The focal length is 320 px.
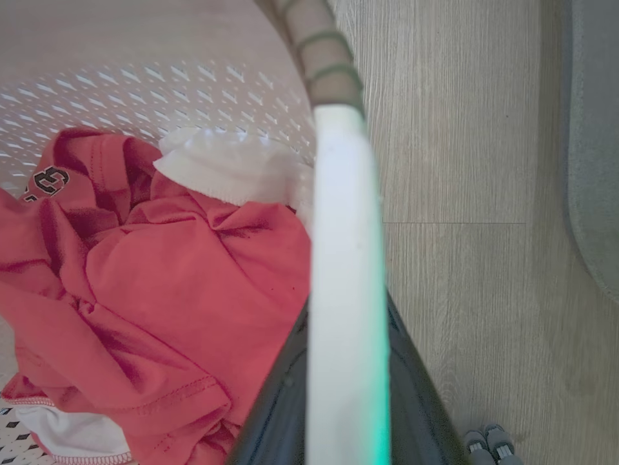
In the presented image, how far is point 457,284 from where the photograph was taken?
34.2cm

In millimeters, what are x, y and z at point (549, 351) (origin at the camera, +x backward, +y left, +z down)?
(-317, -260, 129)

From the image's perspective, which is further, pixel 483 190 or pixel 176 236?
pixel 483 190

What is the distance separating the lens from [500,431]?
32.3 cm

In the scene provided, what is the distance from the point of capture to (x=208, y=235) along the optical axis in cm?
19.0

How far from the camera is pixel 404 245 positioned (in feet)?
1.183

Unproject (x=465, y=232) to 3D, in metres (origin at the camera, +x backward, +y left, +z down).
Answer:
(-0.345, -0.177, 0.000)

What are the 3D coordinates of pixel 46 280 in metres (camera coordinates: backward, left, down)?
(-0.191, 0.146, 0.027)

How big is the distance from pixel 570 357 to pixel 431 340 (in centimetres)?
15.0

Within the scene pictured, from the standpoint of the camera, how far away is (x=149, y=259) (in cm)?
18.8

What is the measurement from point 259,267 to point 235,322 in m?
0.032

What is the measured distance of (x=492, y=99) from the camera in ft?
1.122

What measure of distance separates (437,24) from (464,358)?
39.0 cm

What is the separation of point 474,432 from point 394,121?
36.0 centimetres

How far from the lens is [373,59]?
38.2 cm

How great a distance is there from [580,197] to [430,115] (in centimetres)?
20.6

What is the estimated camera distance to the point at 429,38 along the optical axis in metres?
0.365

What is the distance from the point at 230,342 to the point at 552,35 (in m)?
0.446

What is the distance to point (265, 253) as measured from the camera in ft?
0.611

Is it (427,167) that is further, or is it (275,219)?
(427,167)
